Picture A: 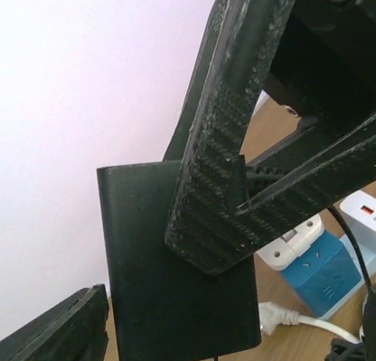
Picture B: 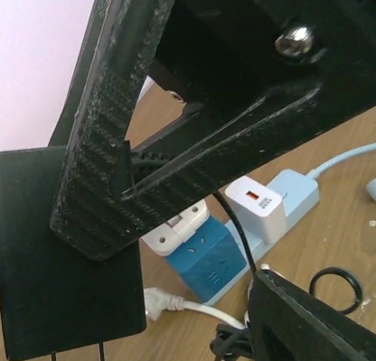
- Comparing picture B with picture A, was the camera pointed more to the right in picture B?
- yes
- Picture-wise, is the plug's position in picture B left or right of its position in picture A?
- left
